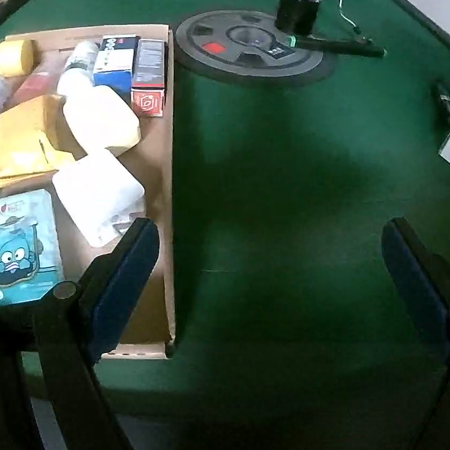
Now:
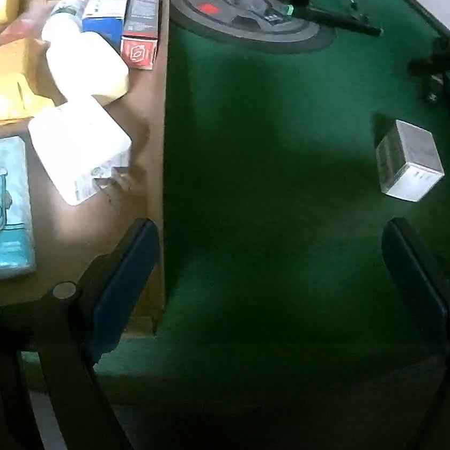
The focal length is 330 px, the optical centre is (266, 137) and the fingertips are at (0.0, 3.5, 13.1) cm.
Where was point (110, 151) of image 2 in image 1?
[126, 199]
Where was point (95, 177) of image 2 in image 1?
[115, 223]
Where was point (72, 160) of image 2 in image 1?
[93, 207]
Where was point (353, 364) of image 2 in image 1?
[360, 375]
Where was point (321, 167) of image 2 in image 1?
[326, 199]
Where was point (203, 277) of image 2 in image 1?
[215, 302]
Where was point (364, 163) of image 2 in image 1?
[369, 192]
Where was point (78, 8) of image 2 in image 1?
[88, 62]
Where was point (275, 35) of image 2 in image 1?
[280, 69]
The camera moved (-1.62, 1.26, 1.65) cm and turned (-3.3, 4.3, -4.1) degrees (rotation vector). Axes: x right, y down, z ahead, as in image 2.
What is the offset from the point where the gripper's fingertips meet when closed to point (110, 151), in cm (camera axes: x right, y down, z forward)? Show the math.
Match in image 1: (126, 199)
Lens distortion: too large to triangulate
Depth ≈ 15.3 cm
Right of the camera ≈ -7.9 cm
Down from the camera ≈ 0.7 cm
From the fingertips = (right, down, depth) - fingertips = (-7.9, 0.7, 15.3) - (0.0, 3.5, 13.1) = (-7.9, -2.8, 2.2) cm
Between the fingers? no
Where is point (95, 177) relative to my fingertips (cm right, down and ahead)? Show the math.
Match in image 1: (115, 223)
Lens distortion: too large to triangulate
Depth ≈ 14.9 cm
Right of the camera ≈ -8.6 cm
Down from the camera ≈ 2.0 cm
From the fingertips = (right, down, depth) - fingertips = (-8.6, 2.0, 14.9) - (0.0, 3.5, 13.1) = (-8.6, -1.5, 1.8) cm
Between the fingers? no
